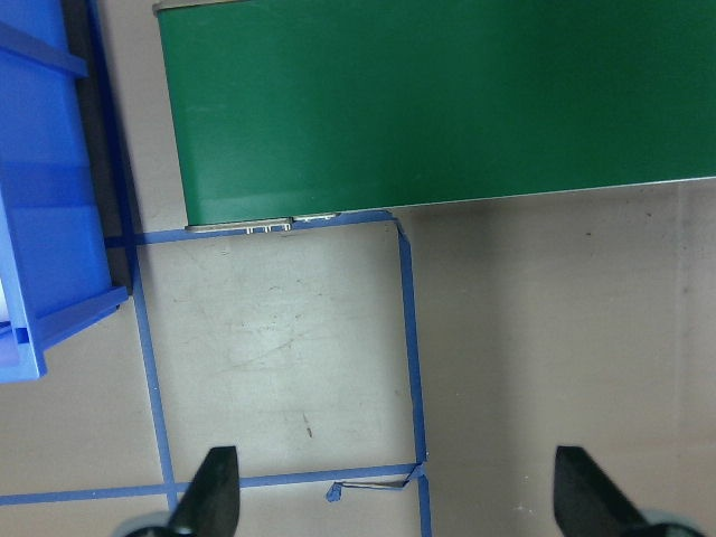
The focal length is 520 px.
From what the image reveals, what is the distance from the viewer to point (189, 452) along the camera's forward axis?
0.482 m

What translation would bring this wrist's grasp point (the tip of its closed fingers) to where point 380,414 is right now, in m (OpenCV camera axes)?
(0.006, 0.074, 0.315)

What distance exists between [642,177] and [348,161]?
21.1 cm

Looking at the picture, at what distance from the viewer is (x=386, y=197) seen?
1.229 feet

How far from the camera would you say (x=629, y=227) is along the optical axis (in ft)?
1.468

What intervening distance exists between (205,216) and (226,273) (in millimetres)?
88

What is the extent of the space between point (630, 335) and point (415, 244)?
0.687 feet

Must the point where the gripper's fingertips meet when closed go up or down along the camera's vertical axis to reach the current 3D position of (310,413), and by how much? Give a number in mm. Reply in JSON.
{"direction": "down", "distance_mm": 73}

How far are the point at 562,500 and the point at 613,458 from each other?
40.0 centimetres

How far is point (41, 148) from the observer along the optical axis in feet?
1.217

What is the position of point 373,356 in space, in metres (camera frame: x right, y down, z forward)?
(0.011, 0.077, 0.467)

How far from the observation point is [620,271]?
45.4cm

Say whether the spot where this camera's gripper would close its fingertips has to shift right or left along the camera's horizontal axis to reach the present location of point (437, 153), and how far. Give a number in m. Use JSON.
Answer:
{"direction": "right", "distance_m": 0.042}

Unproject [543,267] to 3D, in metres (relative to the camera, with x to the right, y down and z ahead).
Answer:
(0.159, -0.002, 0.453)

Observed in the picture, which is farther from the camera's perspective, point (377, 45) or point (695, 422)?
point (695, 422)

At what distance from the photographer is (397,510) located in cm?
49.0

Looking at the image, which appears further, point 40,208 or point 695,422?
point 695,422

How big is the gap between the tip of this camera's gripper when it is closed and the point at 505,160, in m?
0.266

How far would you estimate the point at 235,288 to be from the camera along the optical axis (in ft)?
1.499

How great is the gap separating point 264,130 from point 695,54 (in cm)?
30.5

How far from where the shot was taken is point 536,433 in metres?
0.478

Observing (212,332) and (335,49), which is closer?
(335,49)

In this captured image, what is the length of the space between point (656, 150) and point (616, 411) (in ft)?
0.789

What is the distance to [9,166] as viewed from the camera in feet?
1.090

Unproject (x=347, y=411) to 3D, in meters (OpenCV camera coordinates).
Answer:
(-0.012, 0.129, 0.475)
